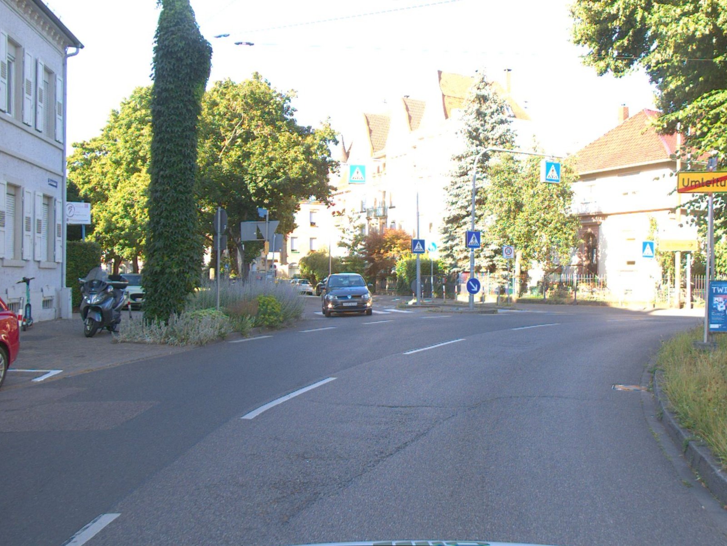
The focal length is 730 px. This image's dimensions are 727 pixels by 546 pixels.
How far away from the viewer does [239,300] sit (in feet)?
58.5

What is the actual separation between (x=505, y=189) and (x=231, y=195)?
14712 millimetres

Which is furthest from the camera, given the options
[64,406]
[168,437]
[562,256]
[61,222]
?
[562,256]

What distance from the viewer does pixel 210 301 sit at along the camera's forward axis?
19318 mm

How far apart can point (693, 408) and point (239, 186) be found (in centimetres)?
3370

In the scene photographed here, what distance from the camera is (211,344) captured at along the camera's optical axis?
14.9m

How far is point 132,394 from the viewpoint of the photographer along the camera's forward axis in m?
8.78

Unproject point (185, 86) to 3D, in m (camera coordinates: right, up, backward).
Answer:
(-3.87, 3.86, -16.07)

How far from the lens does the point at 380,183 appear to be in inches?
3056

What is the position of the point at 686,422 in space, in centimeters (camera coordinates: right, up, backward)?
(295, -130, -659)

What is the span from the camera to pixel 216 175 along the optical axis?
118 feet

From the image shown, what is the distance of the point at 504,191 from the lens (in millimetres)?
39847

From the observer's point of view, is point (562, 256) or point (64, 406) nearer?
point (64, 406)

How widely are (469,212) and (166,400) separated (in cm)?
4103

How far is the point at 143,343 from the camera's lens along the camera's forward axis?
14.9 meters

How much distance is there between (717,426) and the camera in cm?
591

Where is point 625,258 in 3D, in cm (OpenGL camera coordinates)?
(1490, 77, -4117)

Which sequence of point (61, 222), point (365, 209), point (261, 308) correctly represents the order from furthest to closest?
point (365, 209)
point (61, 222)
point (261, 308)

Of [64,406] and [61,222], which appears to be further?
[61,222]

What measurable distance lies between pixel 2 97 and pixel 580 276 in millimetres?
33971

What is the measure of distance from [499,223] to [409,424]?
33.7 metres

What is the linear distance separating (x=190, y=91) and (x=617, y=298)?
91.4 ft
